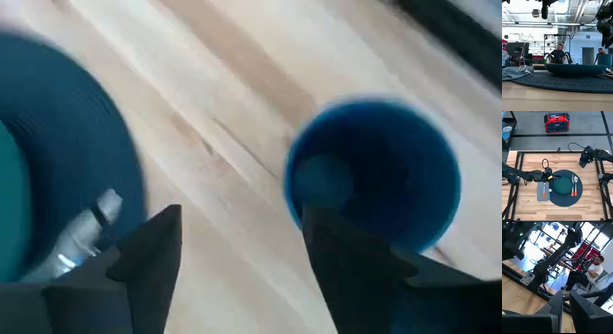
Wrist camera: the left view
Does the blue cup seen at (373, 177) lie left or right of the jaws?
Looks like right.
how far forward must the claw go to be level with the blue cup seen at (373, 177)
Approximately 4.1in.
